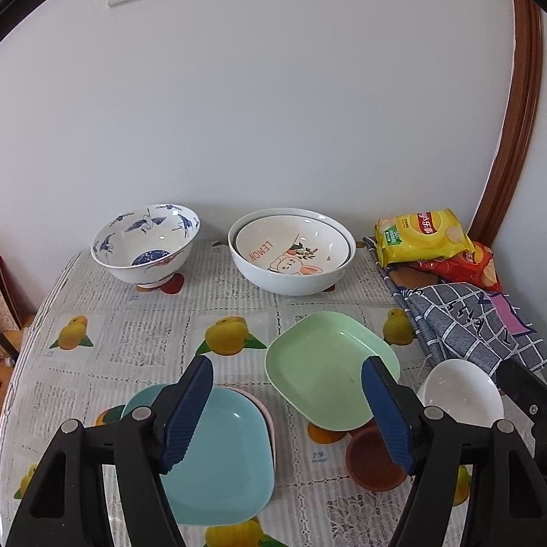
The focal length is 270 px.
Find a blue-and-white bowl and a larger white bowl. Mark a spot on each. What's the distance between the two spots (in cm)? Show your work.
Blue-and-white bowl: at (146, 246), depth ≈ 42.3 cm
Larger white bowl: at (292, 285), depth ≈ 35.0 cm
Gap in the image plane ≈ 26.6 cm
Depth gap = 42.3 − 35.0 = 7.3 cm
Distance = √(gap in the image plane² + depth gap²) = √(26.6² + 7.3²) = 27.6 cm
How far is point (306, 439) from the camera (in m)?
0.251
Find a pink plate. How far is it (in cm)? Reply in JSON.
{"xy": [271, 424], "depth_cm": 23.3}
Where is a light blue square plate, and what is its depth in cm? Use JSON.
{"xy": [222, 459], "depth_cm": 21.8}
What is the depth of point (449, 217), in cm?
41.8
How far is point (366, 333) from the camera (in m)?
0.331
